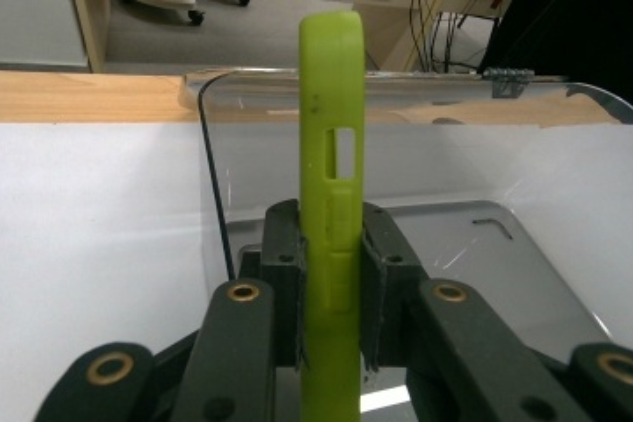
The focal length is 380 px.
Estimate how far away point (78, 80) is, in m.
0.331
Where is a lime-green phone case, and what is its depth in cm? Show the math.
Pixel: (333, 220)
Opposite edges: (299, 217), (361, 217)
Apparent span = 361 - 299 = 62 px
True span ≈ 1.5 cm
Distance = focal length · true span / apparent span = 380 · 1.5 / 62 = 9.2 cm
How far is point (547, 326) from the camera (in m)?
0.221
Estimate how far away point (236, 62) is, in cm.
156.9
